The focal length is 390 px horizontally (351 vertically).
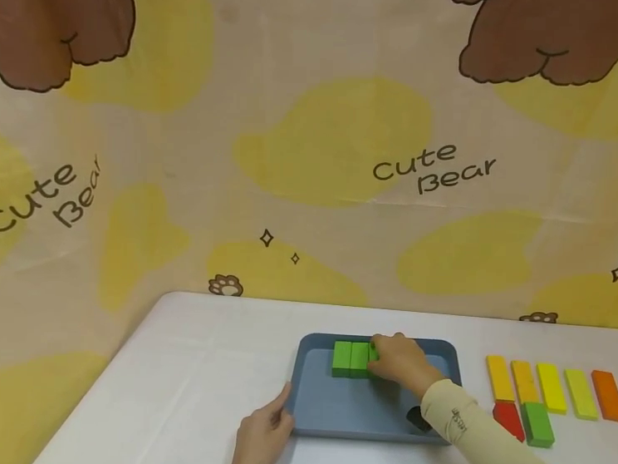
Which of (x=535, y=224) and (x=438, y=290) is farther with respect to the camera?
(x=438, y=290)

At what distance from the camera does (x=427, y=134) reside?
22.07 inches

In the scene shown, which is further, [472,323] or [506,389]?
[472,323]

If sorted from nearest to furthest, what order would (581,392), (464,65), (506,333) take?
(464,65)
(581,392)
(506,333)

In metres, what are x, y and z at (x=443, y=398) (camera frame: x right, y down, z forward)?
(0.162, 0.223, 0.449)

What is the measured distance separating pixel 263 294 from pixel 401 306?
0.290m

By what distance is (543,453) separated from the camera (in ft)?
1.691

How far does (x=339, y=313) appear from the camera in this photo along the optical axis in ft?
2.619

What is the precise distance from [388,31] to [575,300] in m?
0.600

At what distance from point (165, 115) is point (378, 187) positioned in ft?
1.110

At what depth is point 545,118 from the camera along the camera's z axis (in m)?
0.514

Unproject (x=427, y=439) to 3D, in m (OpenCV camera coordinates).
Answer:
(0.176, 0.343, 0.554)

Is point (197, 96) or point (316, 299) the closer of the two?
point (197, 96)

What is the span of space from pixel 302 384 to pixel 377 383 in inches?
4.94

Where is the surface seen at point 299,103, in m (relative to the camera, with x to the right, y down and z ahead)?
(-0.012, -0.201, 0.572)

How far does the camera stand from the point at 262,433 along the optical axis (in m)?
0.514

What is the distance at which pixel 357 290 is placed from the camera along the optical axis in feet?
2.496

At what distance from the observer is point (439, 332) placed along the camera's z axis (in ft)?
2.382

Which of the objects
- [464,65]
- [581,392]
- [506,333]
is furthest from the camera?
[506,333]

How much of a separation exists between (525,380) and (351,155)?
19.73 inches

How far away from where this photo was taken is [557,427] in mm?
540

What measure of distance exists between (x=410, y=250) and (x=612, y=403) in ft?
1.363

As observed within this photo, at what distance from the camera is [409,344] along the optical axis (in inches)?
22.19
